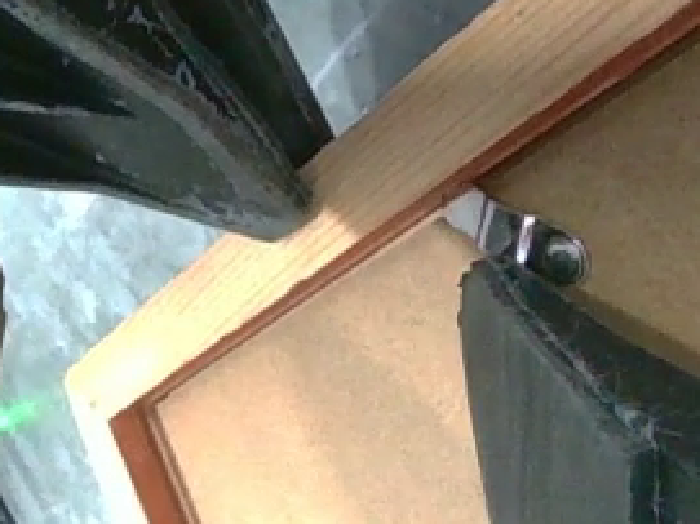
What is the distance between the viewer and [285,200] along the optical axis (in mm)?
158

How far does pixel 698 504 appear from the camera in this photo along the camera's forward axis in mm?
72

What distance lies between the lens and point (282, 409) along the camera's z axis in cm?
20.2

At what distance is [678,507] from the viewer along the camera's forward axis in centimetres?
7.5

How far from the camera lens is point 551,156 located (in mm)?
143

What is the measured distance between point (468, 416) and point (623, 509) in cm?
8.2

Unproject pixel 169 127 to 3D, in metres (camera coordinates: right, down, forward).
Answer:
(-0.024, -0.017, 0.143)

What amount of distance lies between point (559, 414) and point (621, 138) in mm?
46

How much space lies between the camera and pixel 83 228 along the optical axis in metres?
0.26

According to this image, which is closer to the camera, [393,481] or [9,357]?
[393,481]

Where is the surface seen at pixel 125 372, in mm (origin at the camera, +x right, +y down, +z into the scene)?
(-45, 22, 222)

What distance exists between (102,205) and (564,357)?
0.547 feet

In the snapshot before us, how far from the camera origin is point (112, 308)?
10.24 inches

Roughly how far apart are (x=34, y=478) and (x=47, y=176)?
0.18 metres

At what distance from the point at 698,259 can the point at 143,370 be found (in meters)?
0.12

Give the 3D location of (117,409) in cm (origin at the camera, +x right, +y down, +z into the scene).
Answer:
(-4.7, 2.9, 22.8)

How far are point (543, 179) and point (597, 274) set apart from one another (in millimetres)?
14

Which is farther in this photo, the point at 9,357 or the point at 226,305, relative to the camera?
the point at 9,357

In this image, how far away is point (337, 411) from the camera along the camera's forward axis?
0.623 feet

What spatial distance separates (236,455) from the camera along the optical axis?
216 mm
